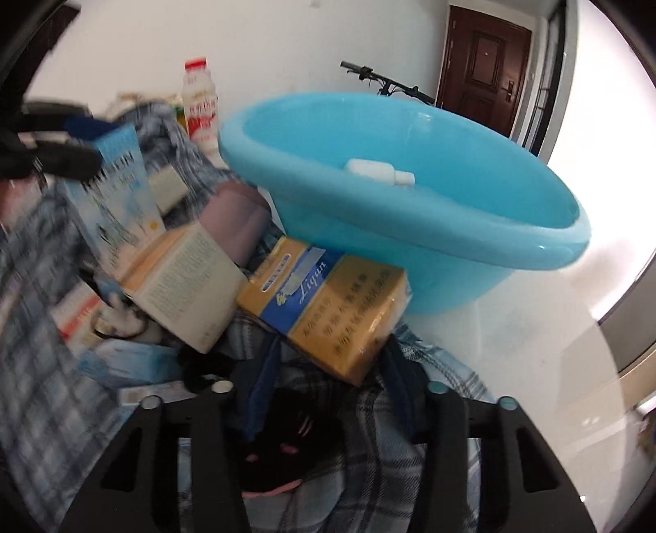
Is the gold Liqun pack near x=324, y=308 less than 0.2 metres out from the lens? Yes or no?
Yes

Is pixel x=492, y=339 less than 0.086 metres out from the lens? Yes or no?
No

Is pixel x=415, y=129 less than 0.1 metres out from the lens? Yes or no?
No

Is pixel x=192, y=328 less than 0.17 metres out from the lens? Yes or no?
Yes

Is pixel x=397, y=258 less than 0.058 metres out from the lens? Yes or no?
No

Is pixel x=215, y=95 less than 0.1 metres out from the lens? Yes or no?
No

